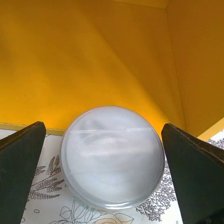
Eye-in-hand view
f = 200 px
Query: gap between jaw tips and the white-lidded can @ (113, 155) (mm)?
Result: 29 mm
